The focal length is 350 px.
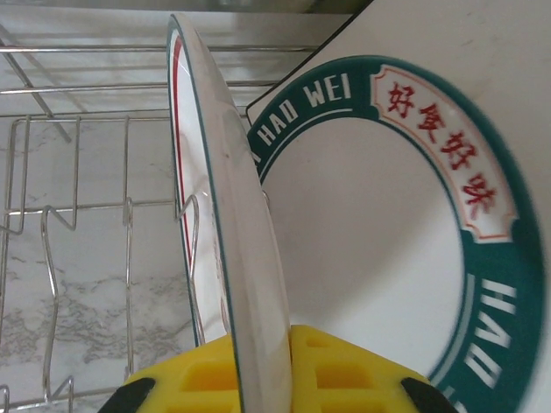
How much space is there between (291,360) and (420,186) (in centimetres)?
8.5

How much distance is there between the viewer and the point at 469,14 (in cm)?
12.4

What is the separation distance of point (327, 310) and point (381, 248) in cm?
4.3

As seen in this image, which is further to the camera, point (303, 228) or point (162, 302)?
point (162, 302)

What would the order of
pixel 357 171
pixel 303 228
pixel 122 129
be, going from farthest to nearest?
1. pixel 122 129
2. pixel 303 228
3. pixel 357 171

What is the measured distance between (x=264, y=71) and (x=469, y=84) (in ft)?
0.465

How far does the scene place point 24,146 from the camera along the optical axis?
0.244m

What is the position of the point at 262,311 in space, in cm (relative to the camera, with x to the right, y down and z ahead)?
(-0.2, 1.8, 6.0)

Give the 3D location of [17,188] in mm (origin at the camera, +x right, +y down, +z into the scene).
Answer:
(-179, -12, 237)

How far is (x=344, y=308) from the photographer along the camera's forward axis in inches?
6.23

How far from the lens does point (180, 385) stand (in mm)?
61

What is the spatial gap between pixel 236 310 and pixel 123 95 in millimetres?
227

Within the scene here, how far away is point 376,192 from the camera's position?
149mm

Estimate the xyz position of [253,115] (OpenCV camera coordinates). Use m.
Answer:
(-0.015, -0.063, 0.237)

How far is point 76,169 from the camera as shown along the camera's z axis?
0.777 ft

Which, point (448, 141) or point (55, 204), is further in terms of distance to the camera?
point (55, 204)

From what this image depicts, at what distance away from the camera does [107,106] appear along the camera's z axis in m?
0.244

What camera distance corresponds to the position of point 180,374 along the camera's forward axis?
64mm

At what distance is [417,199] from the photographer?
0.423 feet

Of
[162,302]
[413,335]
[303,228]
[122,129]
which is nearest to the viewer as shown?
[413,335]

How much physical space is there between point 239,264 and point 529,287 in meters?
0.082

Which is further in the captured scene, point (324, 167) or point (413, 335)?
point (324, 167)

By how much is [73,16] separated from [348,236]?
176 mm
